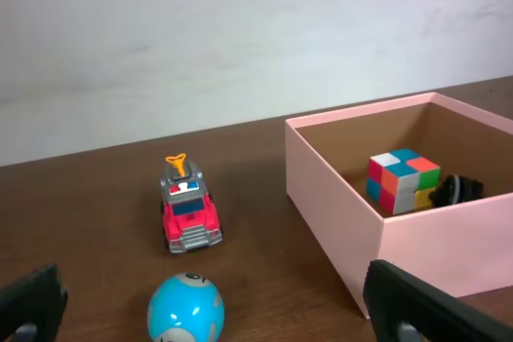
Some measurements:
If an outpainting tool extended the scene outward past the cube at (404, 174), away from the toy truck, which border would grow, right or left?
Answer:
Right.
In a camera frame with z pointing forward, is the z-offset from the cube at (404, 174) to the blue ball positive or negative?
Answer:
Negative.
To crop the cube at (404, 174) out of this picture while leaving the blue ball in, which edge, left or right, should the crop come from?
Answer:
Right.
